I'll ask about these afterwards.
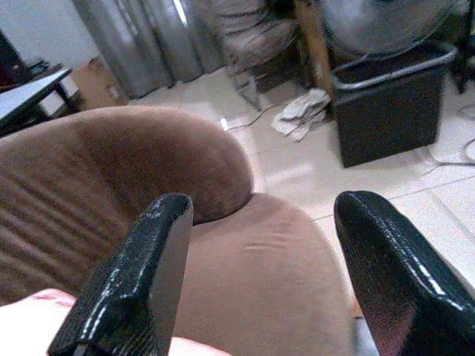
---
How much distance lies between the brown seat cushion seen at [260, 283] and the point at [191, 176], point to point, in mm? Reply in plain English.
The direct distance between the brown seat cushion seen at [260, 283] and the point at [191, 176] works out to 270 millimeters.
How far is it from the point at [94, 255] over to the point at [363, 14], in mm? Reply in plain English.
The point at [94, 255] and the point at [363, 14] are 1041 millimeters apart.
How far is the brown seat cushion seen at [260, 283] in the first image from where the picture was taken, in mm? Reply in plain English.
The brown seat cushion seen at [260, 283] in the first image lies at roughly 547 millimeters from the camera.
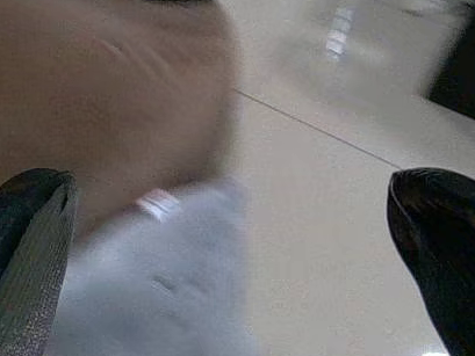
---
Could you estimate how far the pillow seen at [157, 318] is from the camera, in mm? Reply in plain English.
The distance from the camera to the pillow seen at [157, 318] is 475 millimeters.
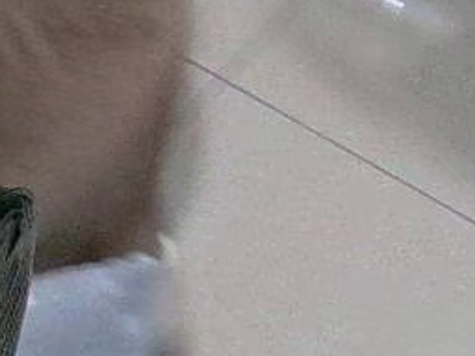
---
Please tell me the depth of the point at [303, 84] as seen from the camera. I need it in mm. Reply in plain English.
The estimated depth of the point at [303, 84] from the camera is 1035 millimeters.
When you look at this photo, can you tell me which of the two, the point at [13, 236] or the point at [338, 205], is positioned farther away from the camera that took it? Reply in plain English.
Of the point at [13, 236] and the point at [338, 205], the one sitting further away is the point at [338, 205].
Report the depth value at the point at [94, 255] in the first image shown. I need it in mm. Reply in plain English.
The depth of the point at [94, 255] in the first image shown is 668 millimeters.
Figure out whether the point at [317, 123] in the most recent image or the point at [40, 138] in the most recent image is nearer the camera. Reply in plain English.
Of the point at [317, 123] in the most recent image and the point at [40, 138] in the most recent image, the one nearer the lens is the point at [40, 138] in the most recent image.
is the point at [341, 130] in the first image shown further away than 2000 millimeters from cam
No.
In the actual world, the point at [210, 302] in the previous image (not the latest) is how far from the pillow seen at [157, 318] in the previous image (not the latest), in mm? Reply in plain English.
A string stretched from the point at [210, 302] in the previous image (not the latest) to the pillow seen at [157, 318] in the previous image (not the latest) would measure 64 millimeters.
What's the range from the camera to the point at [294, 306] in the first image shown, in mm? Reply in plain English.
Looking through the camera, the point at [294, 306] in the first image shown is about 500 millimeters away.
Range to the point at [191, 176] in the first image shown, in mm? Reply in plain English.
Measured from the camera, the point at [191, 176] in the first image shown is 676 millimeters away.
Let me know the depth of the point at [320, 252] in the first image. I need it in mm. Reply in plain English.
The point at [320, 252] in the first image appears at a camera distance of 589 millimeters.
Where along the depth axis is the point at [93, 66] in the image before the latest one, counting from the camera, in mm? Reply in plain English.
The estimated depth of the point at [93, 66] in the image before the latest one from the camera is 565 millimeters.
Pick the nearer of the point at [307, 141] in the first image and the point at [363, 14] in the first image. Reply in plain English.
When the point at [307, 141] in the first image and the point at [363, 14] in the first image are compared by distance to the camera, the closer is the point at [363, 14] in the first image.
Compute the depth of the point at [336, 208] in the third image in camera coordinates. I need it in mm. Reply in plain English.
The depth at the point at [336, 208] in the third image is 921 millimeters.
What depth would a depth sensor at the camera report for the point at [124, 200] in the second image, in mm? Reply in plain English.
The camera is separated from the point at [124, 200] in the second image by 508 millimeters.
